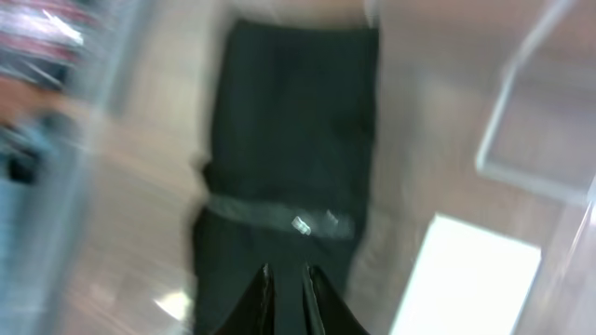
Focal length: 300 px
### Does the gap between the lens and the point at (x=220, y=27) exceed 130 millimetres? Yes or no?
Yes

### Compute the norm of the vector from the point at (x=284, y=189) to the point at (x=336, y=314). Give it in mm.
152 millimetres

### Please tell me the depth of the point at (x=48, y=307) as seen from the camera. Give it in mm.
304 millimetres

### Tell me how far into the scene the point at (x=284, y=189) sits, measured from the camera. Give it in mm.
212 millimetres

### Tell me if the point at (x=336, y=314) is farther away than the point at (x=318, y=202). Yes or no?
No

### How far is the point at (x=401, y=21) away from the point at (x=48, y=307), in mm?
423 millimetres

